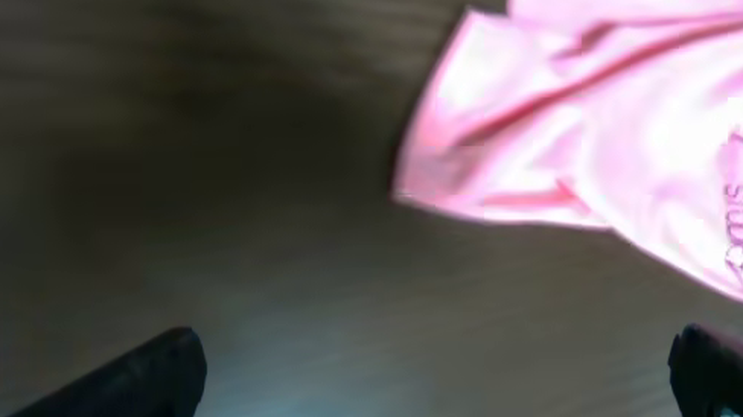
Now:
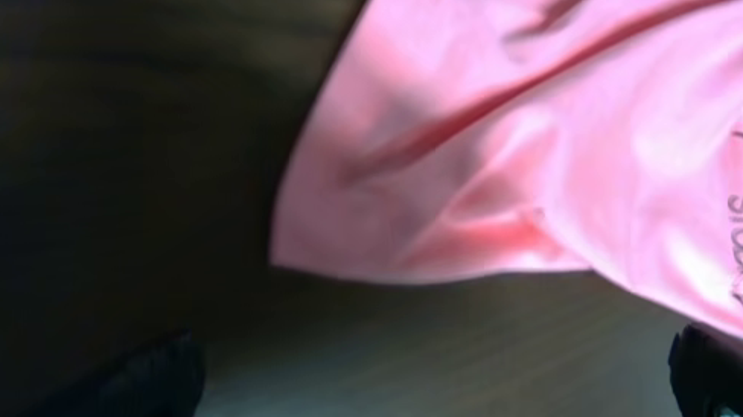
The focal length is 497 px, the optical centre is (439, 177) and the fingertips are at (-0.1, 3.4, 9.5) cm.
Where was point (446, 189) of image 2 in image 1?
[504, 160]
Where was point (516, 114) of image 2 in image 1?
[556, 112]
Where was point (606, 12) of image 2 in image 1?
[628, 40]
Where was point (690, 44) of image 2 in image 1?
[694, 66]
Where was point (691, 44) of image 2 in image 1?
[695, 66]
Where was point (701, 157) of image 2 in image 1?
[701, 152]
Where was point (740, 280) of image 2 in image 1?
[731, 250]
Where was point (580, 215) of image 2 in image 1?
[603, 187]
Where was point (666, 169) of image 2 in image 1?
[671, 160]
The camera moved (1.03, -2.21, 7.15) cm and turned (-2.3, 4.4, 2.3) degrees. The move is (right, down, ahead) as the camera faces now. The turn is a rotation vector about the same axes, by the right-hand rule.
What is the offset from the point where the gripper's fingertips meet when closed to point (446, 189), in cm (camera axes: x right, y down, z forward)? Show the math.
Same point in image 1: (504, 160)
Lens distortion: small
Without the rotation = (504, 160) rotated by (2.3, -4.4, -2.3) degrees = (464, 138)
Shift in y = 138 - 189 = -51 px
Pixels from centre = 138 - 177 = -39 px
Depth = (focal length * move down - pixels from centre * move ahead) / shift = (497 * (-2.21) - (-39) * 7.15) / (-51) = (-1098.37 - (-278.85)) / (-51) = -819.52 / (-51) = 16.1 cm
Right of the camera = (x - centre x) * depth / focal length = (446 - 439) * 16.1 / 497 = 0.2 cm
Down from the camera = (y - centre y) * depth / focal length = (189 - 177) * 16.1 / 497 = 0.4 cm
From the fingertips = (right, down, depth) - fingertips = (0.2, 0.4, 16.1) - (-0.1, 3.4, 9.5) = (0.3, -3.0, 6.6) cm
Between the fingers? no
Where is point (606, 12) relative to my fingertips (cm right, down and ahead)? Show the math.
Same point in image 1: (628, 40)
Lens distortion: small
Without the rotation = (628, 40) rotated by (2.3, -4.4, -2.3) degrees = (582, 15)
Shift in x = 582 - 606 = -24 px
Pixels from centre = 582 - 439 = 143 px
Depth = (focal length * move right - pixels from centre * move ahead) / shift = (497 * 1.03 - 143 * 7.15) / (-24) = (511.91 - 1022.45) / (-24) = -510.54 / (-24) = 21.3 cm
Right of the camera = (x - centre x) * depth / focal length = (606 - 439) * 21.3 / 497 = 7.2 cm
Down from the camera = (y - centre y) * depth / focal length = (12 - 177) * 21.3 / 497 = -7.1 cm
From the fingertips = (right, down, depth) - fingertips = (7.2, -7.1, 21.3) - (-0.1, 3.4, 9.5) = (7.3, -10.5, 11.8) cm
Between the fingers? no
